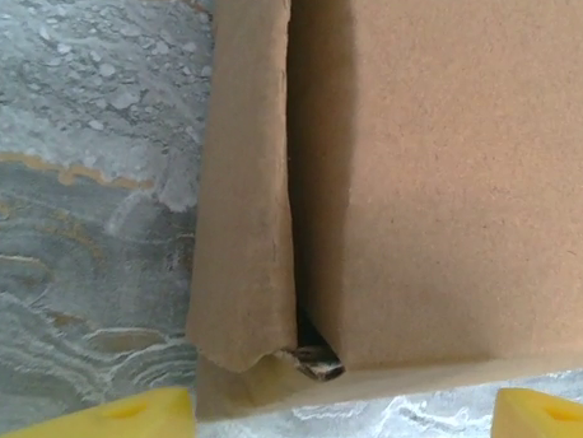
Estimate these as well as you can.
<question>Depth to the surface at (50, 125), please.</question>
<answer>4.5 inches.</answer>
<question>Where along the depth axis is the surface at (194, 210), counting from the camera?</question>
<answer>4.9 inches.</answer>
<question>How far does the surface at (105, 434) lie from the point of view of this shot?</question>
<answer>2.9 inches.</answer>
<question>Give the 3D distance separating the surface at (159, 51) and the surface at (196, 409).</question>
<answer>3.4 inches.</answer>
